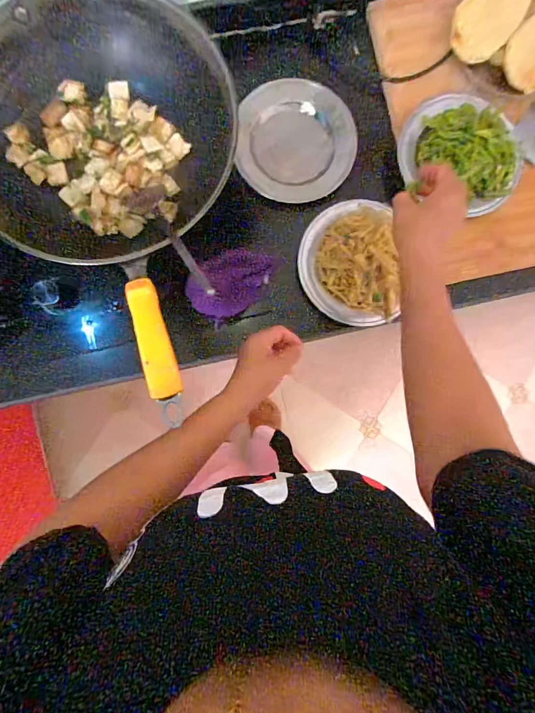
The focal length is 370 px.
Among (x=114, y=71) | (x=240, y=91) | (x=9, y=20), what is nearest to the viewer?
(x=9, y=20)

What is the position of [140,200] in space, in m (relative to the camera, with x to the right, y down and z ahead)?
(-0.184, -0.226, 0.530)

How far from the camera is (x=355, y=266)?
0.599 m

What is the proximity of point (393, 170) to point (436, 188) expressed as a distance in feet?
0.679

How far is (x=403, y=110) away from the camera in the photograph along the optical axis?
652 millimetres

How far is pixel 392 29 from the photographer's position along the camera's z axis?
64.8 centimetres

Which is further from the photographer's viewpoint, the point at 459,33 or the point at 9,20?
the point at 459,33

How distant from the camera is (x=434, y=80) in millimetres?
655

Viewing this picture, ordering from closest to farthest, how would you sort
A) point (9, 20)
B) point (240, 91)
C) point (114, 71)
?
point (9, 20) → point (114, 71) → point (240, 91)

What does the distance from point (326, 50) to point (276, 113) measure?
0.513 feet

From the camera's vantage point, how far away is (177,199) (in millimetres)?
540

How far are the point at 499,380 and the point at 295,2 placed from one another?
1.607m

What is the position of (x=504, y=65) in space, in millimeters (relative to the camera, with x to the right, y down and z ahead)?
(403, -496, 625)

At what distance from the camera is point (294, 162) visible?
0.637m

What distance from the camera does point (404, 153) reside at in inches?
25.08

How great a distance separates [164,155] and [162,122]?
0.052 meters

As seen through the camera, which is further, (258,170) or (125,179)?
(258,170)

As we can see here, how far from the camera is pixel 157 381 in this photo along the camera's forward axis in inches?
15.37

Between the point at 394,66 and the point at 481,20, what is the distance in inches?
5.98

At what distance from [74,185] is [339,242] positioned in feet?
1.328

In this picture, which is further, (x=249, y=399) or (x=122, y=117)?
(x=122, y=117)

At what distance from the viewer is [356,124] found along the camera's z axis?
2.081 feet

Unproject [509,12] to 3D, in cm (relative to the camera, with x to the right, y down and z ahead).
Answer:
(40.5, -57.7, 61.4)
